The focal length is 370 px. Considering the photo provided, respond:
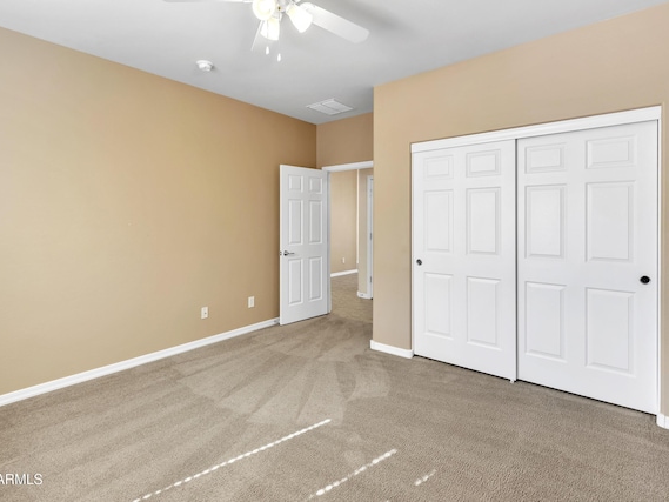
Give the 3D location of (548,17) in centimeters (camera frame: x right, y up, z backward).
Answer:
(144, 157, -249)

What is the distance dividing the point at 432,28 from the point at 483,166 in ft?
3.72

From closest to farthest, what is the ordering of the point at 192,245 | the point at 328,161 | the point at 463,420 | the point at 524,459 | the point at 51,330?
the point at 524,459 < the point at 463,420 < the point at 51,330 < the point at 192,245 < the point at 328,161

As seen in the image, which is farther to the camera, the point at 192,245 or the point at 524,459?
the point at 192,245

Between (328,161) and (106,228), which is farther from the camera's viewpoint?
(328,161)

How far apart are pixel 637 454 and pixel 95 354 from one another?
12.7ft

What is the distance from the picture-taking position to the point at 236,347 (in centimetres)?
385

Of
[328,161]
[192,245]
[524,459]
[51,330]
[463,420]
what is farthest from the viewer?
[328,161]

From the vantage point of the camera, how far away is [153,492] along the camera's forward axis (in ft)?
5.85

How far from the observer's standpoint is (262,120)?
448 cm

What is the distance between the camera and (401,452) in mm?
2083

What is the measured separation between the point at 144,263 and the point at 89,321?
0.64 meters

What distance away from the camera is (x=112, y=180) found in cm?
321

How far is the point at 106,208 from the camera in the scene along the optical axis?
3.18m

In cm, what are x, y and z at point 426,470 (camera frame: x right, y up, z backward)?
(48, -114, -193)

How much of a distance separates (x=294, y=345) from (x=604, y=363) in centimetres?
269

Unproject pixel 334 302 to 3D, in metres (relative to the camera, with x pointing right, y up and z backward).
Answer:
(0.00, -0.85, -6.07)

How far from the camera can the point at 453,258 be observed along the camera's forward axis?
3301 mm

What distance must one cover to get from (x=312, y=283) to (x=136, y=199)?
2402 mm

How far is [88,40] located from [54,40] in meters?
0.26

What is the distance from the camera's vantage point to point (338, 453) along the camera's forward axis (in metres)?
2.08

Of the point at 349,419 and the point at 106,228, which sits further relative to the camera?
the point at 106,228

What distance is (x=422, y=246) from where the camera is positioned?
347 cm
